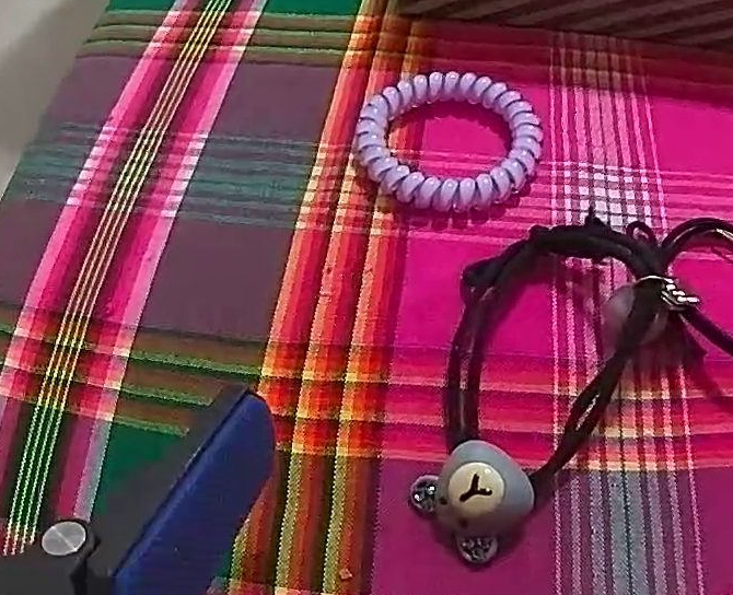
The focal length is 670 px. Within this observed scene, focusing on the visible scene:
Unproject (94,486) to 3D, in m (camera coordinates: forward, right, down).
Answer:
(0.152, -0.069, 0.047)

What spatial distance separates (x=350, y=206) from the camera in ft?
0.61

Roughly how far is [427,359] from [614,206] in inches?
2.77

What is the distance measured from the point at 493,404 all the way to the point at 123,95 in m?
0.16

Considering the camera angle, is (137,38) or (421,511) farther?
(137,38)

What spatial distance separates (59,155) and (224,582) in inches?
5.64

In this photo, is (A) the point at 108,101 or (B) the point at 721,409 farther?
(A) the point at 108,101

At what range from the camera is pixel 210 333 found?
0.560 ft

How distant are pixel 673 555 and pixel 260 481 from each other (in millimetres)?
89

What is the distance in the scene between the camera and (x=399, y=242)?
0.588 feet

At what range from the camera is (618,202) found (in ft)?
0.59

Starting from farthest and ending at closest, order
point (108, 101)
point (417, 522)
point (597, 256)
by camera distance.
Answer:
point (108, 101), point (597, 256), point (417, 522)

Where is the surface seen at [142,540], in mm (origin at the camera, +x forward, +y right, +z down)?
(82, -31, 32)

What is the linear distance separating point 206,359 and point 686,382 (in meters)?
0.12

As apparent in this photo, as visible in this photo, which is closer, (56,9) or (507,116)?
(507,116)

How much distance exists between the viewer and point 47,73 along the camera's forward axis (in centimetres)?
100.4

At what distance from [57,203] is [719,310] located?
0.645 feet

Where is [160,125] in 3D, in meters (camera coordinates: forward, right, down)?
(0.209, -0.070, -0.053)

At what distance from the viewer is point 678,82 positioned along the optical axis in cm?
20.1

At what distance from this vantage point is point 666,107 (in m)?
0.20

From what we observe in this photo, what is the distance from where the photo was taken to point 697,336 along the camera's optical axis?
0.513 feet

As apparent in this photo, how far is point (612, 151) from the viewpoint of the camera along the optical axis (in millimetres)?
188

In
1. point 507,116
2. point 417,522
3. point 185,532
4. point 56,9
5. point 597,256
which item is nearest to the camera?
point 185,532
